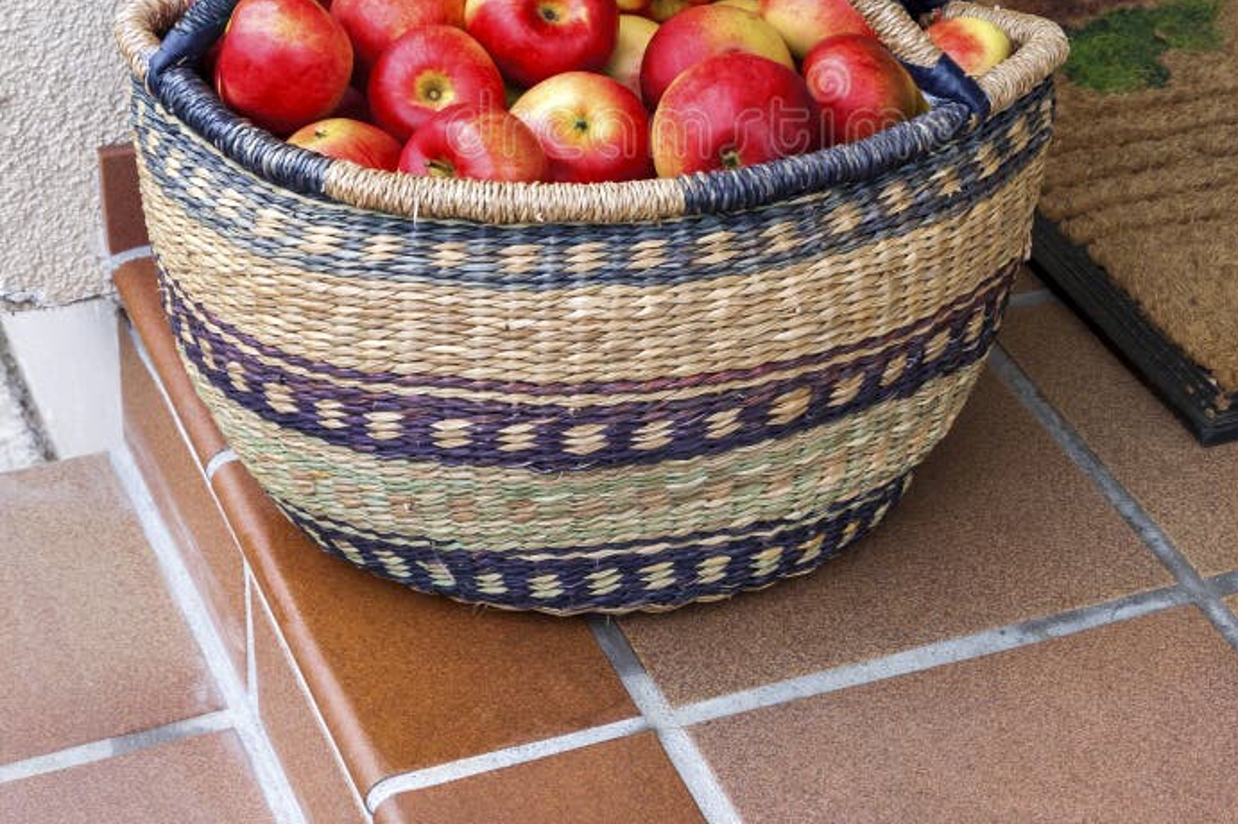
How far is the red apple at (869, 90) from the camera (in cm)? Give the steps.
Edge pixels: (816, 119), (919, 93)
Real size ≈ 4.7 cm
Apparent size = sqrt((919 - 816)^2 + (119 - 93)^2) = 106 px
Focal length ≈ 4020 px
Depth = focal length * real size / apparent size = 4020 * 4.7 / 106 = 178.2 cm
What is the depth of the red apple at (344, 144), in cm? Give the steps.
Edge pixels: (291, 134), (399, 160)
Real size ≈ 4.8 cm
Apparent size = sqrt((399 - 291)^2 + (160 - 134)^2) = 111 px
Depth = focal length * real size / apparent size = 4020 * 4.8 / 111 = 173.8 cm
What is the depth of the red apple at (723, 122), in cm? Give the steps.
Edge pixels: (650, 123), (815, 123)
Real size ≈ 7.1 cm
Apparent size = 815 - 650 = 165 px
Depth = focal length * real size / apparent size = 4020 * 7.1 / 165 = 173.0 cm
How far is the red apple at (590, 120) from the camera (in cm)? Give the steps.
Edge pixels: (511, 111), (646, 111)
Real size ≈ 5.9 cm
Apparent size = 646 - 511 = 135 px
Depth = focal length * real size / apparent size = 4020 * 5.9 / 135 = 175.7 cm
